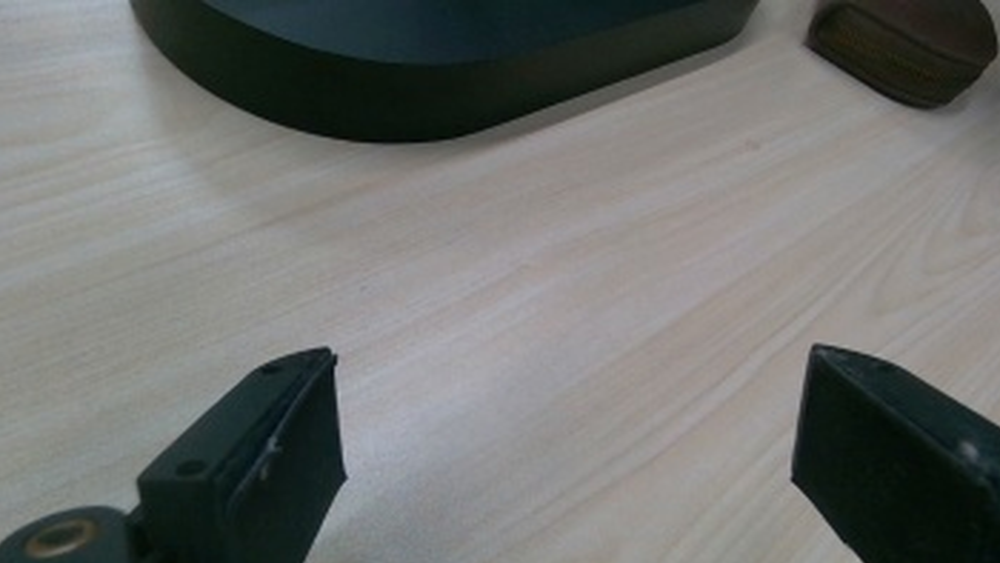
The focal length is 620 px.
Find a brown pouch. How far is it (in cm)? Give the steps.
Position in the image: (915, 47)
Edges: (818, 54), (995, 54)
Size in the image = 995 - 818 = 177 px
Actual size: about 8.2 cm
Distance from the camera = focal length * actual size / size in the image = 620 * 8.2 / 177 = 28.7 cm
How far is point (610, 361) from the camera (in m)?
0.175
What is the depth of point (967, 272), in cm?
24.4
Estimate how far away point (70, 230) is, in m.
0.153
